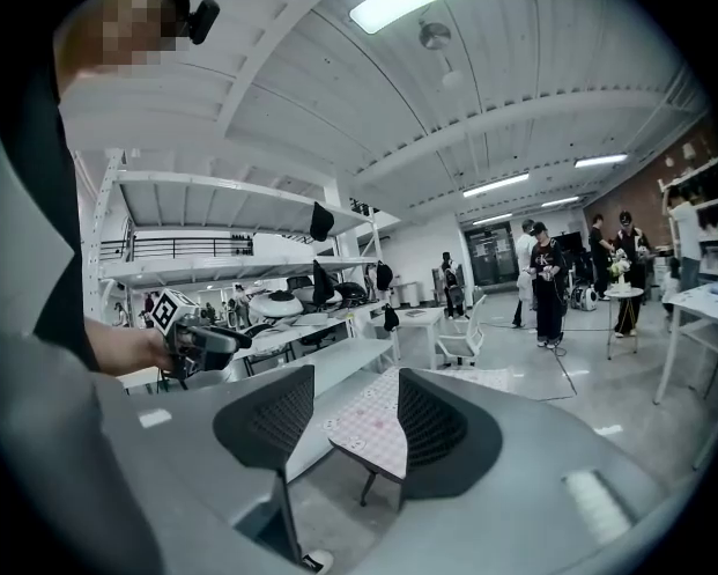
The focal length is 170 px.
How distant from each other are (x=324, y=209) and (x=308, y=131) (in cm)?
122.5

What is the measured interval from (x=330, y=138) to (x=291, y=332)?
79.85 inches

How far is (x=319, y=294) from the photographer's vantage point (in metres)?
1.003

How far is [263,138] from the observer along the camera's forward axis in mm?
1320

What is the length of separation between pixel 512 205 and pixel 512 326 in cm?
360.3

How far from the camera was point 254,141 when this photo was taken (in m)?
1.264

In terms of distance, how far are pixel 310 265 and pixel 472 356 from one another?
1.583 meters

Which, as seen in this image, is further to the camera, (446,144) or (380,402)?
(446,144)

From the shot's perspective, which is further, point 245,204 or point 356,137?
point 356,137

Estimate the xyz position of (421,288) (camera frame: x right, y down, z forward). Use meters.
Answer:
(1.732, 0.034, 4.689)

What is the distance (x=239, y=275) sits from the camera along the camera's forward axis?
44.14 inches

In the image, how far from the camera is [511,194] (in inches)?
125.24

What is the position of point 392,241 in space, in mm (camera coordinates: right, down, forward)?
(970, -1342, 4913)

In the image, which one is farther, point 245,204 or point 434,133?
point 434,133

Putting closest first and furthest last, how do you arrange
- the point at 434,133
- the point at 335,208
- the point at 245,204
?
the point at 245,204, the point at 335,208, the point at 434,133

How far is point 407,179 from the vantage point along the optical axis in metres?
2.649

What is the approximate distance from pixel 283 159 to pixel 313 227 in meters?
1.160

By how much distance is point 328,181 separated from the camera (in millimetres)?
2057

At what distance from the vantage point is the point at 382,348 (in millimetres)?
1544

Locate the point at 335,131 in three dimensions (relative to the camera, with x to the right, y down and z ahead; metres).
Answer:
(-0.253, -1.675, 1.493)

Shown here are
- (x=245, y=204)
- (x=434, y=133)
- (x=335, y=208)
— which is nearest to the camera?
(x=245, y=204)

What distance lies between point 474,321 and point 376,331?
113.4 cm

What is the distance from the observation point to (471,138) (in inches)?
54.93
